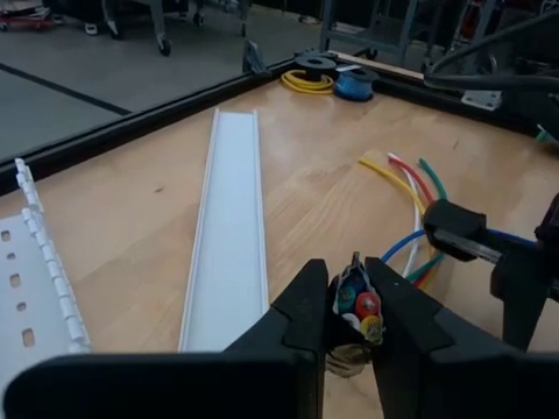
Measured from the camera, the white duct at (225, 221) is 31.0 cm away.
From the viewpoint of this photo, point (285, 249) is 28.8 cm away.
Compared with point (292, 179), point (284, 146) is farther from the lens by 5.6 cm.
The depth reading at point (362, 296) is 8.7 cm.
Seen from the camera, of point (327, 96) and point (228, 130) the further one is point (327, 96).
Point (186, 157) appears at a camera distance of 38.9 cm.
